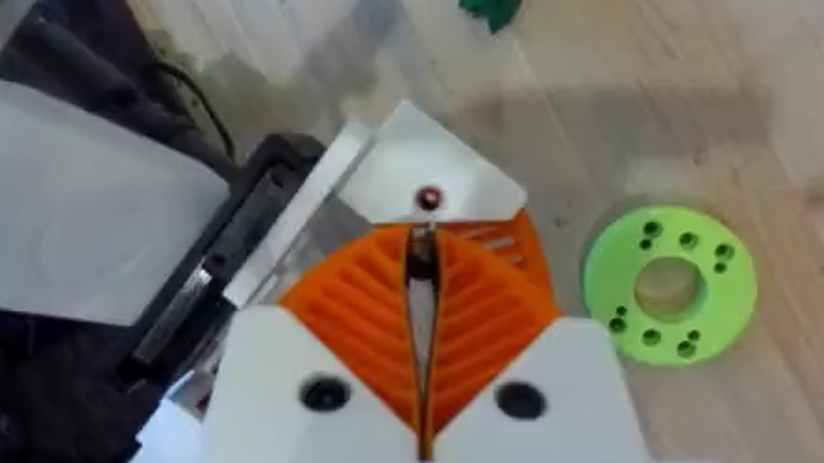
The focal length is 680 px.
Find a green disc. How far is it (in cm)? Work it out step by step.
Position in the image: (684, 336)
Opposite edges: (584, 286), (756, 286)
Apparent span = 756 - 584 = 172 px
True span ≈ 8.9 cm
Depth = focal length × true span / apparent span = 680 × 8.9 / 172 = 35.2 cm
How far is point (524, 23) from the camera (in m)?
0.38
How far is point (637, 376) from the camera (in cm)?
39.8
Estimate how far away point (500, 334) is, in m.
0.16
